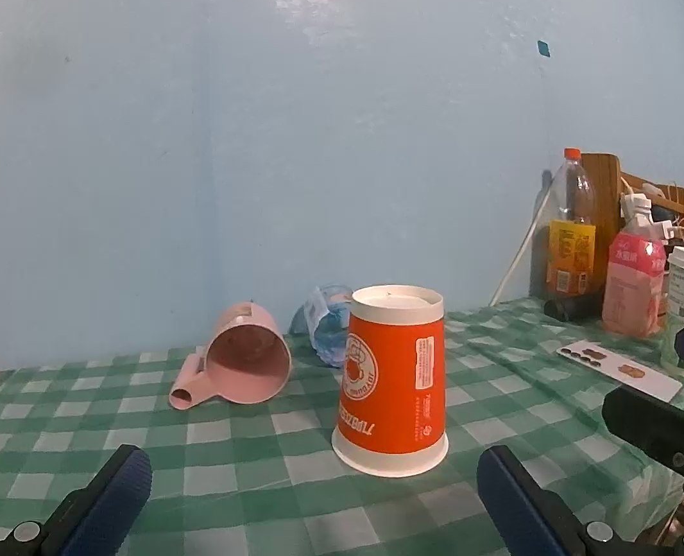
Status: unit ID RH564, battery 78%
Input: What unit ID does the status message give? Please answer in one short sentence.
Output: The unit ID is RH564.
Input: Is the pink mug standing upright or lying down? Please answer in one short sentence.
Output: The pink mug is lying on its side.
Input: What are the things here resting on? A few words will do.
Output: A green and white checked tablecloth
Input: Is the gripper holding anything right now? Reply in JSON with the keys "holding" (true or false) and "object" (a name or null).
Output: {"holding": false, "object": null}
Input: what depth is the green checked tablecloth at (x=251, y=510) at
Answer in mm.
Output: 198 mm
